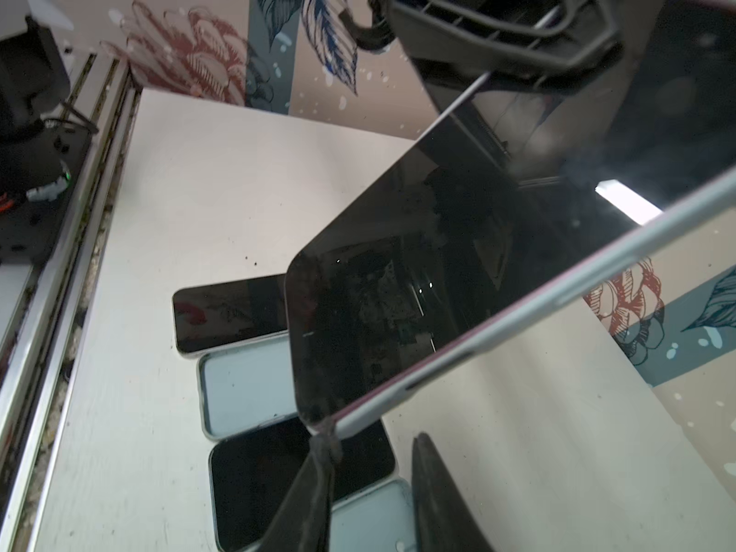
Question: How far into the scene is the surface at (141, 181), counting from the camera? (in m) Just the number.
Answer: 0.389

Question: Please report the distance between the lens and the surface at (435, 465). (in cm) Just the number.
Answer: 7.8

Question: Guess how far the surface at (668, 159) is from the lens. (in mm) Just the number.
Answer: 64

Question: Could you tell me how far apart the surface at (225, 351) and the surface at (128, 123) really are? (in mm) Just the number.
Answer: 370

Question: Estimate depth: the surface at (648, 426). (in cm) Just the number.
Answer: 42.7

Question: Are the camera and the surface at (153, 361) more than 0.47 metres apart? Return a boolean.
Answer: False

